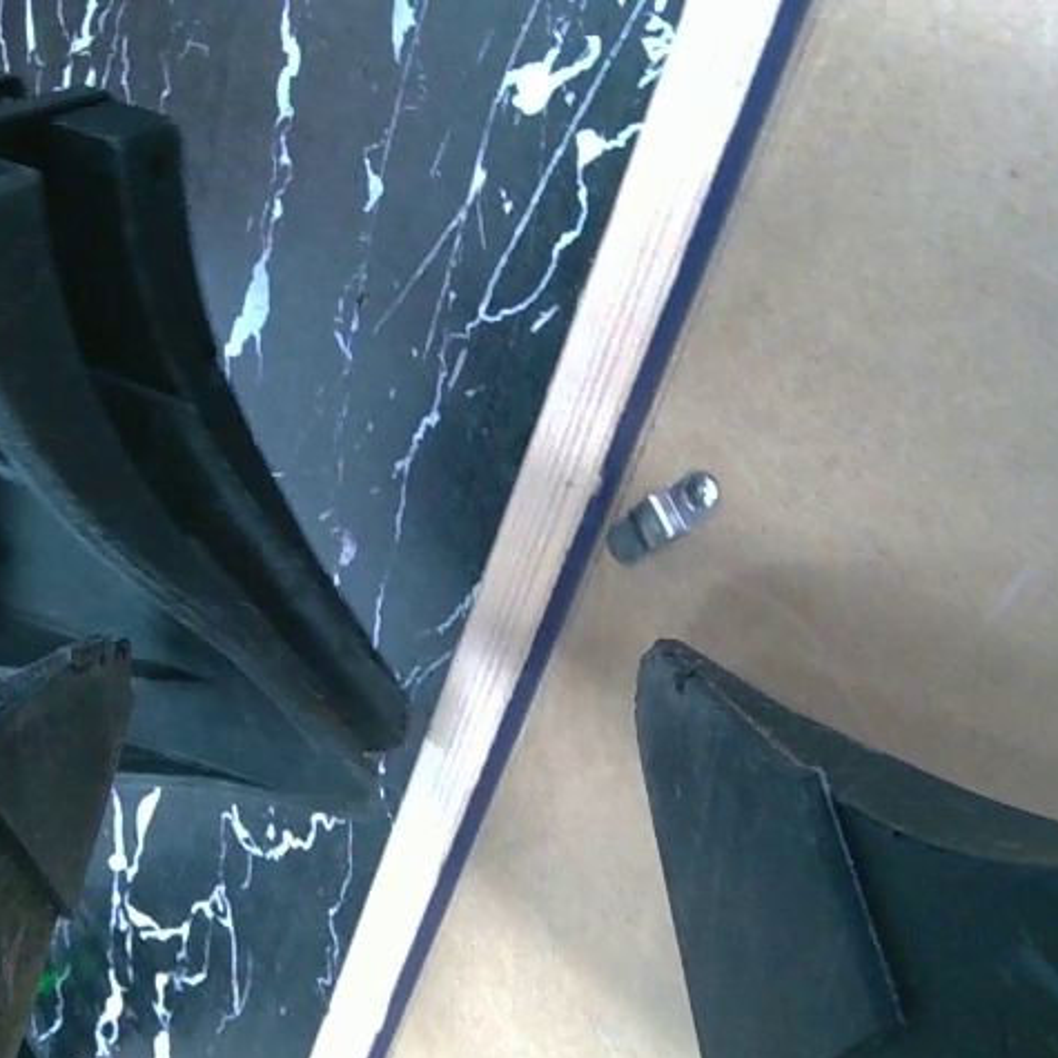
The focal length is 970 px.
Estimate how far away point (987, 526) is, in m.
0.13
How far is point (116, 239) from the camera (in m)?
0.15
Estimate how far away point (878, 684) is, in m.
0.14
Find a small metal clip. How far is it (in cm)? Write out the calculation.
Position in the image: (662, 520)
Opposite edges: (609, 547), (718, 485)
Span in the image = √((718 - 609)² + (547 - 485)²) = 125 px
Actual span ≈ 2.2 cm
Distance from the camera = focal length · actual span / span in the image = 970 · 2.2 / 125 = 17.1 cm
